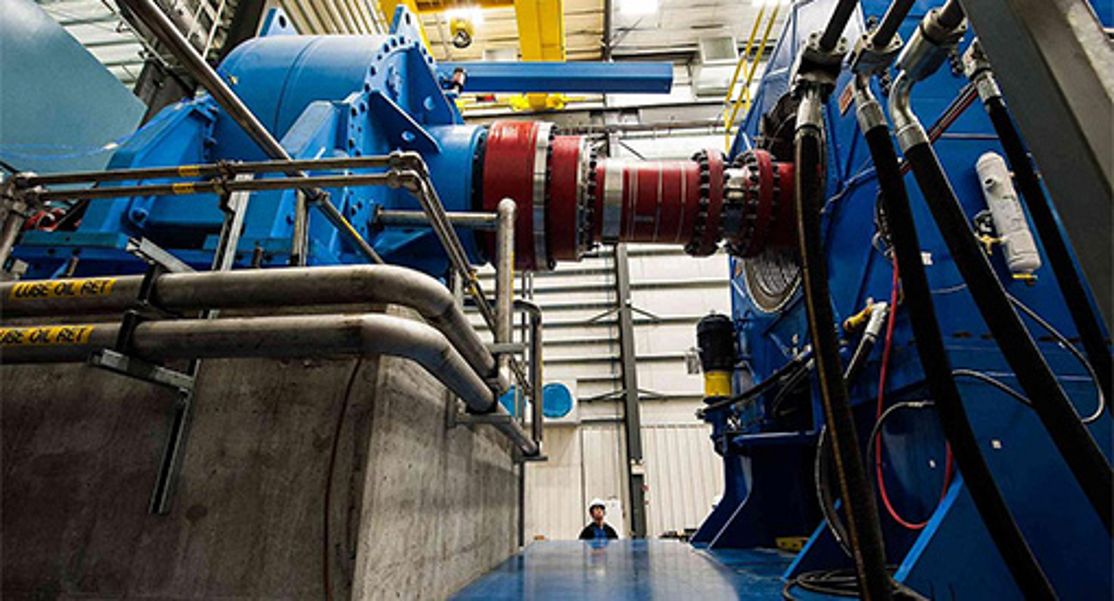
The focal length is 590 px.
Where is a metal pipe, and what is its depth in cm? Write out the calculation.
Location: (193, 169)
Edge pixels: (14, 178), (389, 160)
Apparent span = √((389 - 14)² + (178 - 160)²) = 375 px
Actual span ≈ 142.1 cm
Depth = focal length × actual span / apparent span = 590 × 142.1 / 375 = 223.6 cm
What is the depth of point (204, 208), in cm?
288.3
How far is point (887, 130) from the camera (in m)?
1.806
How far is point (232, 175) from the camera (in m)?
2.227
